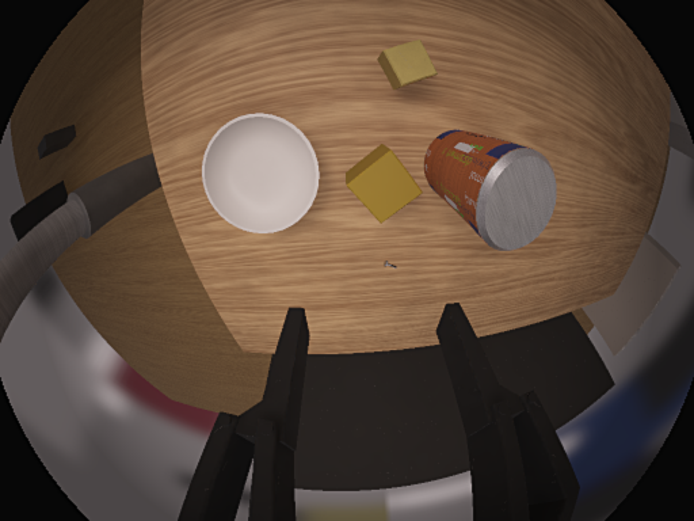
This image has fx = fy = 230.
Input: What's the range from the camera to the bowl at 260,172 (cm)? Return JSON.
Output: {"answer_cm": 20}
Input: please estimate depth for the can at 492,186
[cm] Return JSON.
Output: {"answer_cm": 11}
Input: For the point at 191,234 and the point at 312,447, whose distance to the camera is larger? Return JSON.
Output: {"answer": "point at 312,447"}
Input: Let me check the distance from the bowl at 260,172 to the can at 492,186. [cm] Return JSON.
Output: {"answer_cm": 20}
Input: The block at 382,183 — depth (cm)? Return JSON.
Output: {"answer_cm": 17}
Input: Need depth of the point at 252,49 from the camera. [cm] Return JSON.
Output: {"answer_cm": 13}
